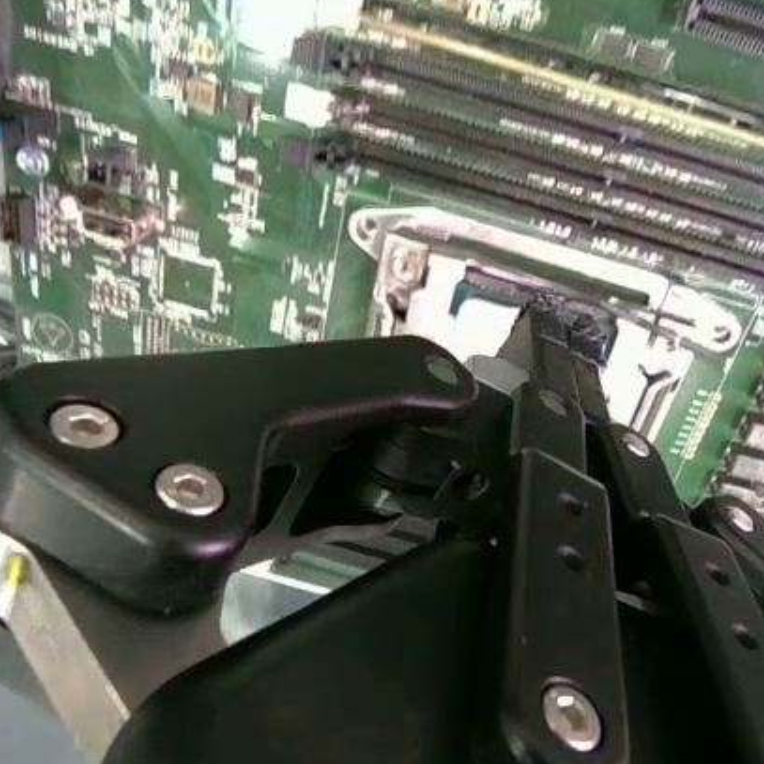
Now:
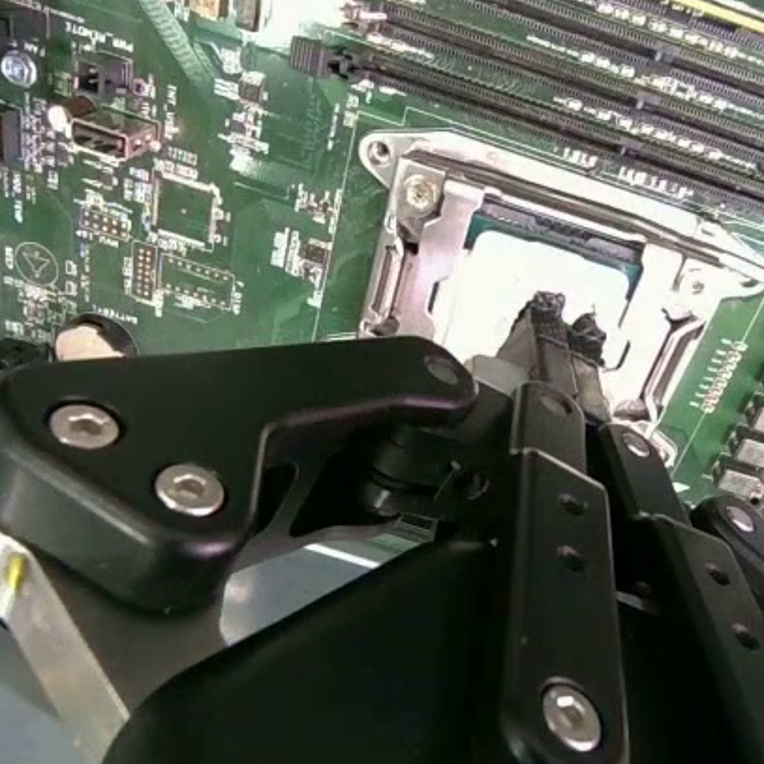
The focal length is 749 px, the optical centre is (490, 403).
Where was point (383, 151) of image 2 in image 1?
[371, 226]
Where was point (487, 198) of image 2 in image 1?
[469, 268]
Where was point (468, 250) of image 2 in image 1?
[453, 316]
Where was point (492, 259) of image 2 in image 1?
[476, 324]
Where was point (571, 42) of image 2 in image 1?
[542, 126]
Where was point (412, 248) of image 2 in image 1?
[400, 315]
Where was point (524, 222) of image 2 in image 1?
[505, 289]
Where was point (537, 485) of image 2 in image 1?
on the gripper
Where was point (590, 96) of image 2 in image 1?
[562, 174]
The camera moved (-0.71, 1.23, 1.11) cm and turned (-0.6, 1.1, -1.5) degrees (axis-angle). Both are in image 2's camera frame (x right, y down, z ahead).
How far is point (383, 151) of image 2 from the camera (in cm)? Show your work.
Match in image 1: (371, 226)
Lens distortion: small
Corrected for the turn = (371, 226) rotated by (0.6, -1.1, 1.5) degrees = (361, 214)
Shift in y = 214 - 151 = 63 px
Pixels from centre = 214 - 403 = -189 px
Depth = (focal length × move down - pixels from centre × move ahead) / shift = (749 × 1.23 - (-189) × 1.11) / 63 = (921.27 - (-209.79)) / 63 = 1131.06 / 63 = 18.0 cm
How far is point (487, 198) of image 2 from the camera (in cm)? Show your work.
Match in image 1: (469, 268)
Lens distortion: small
Corrected for the turn = (469, 268) rotated by (0.6, -1.1, 1.5) degrees = (458, 259)
Shift in y = 259 - 198 = 61 px
Pixels from centre = 259 - 403 = -144 px
Depth = (focal length × move down - pixels from centre × move ahead) / shift = (749 × 1.23 - (-144) × 1.11) / 61 = (921.27 - (-159.84)) / 61 = 1081.11 / 61 = 17.7 cm
